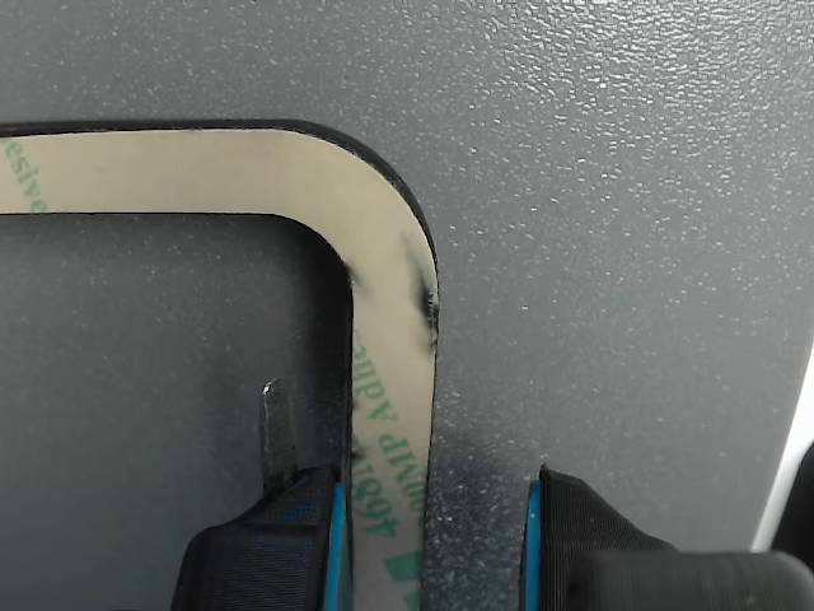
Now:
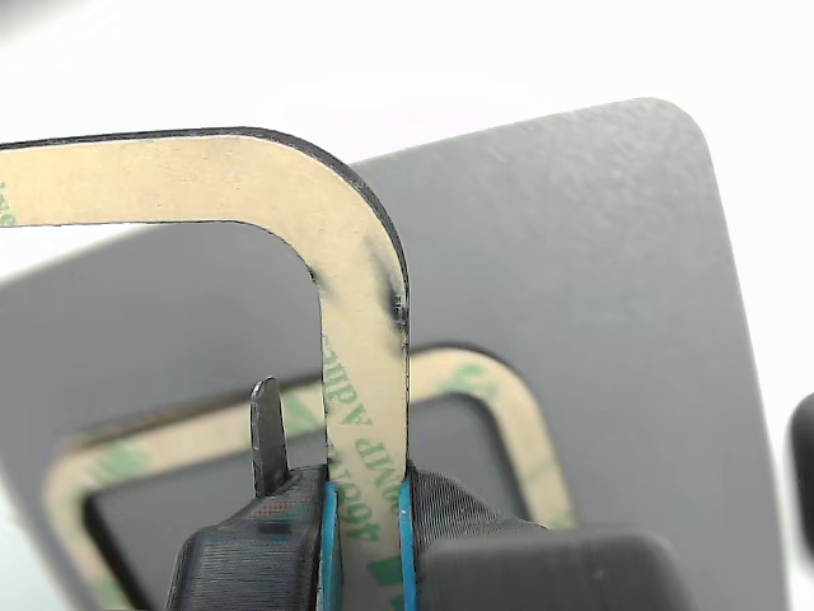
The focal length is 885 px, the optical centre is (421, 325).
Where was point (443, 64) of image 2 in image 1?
out of view
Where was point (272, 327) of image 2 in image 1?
[49, 38]
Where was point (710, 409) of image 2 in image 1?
[714, 405]
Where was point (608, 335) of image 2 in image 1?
[602, 223]
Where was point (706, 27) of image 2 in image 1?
out of view
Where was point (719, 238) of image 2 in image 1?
out of view
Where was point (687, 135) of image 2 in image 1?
out of view
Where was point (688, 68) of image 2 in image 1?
out of view
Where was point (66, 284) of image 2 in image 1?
out of view
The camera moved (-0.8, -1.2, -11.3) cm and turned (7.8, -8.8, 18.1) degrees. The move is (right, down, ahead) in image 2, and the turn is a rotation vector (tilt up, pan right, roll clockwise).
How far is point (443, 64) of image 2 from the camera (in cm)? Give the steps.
Same point in image 1: out of view, so can't triangulate
Estimated depth ≈ 22.4 cm
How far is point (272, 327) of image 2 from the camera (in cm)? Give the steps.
Same point in image 1: (49, 38)
Lens distortion: too large to triangulate
Estimated depth ≈ 24.9 cm
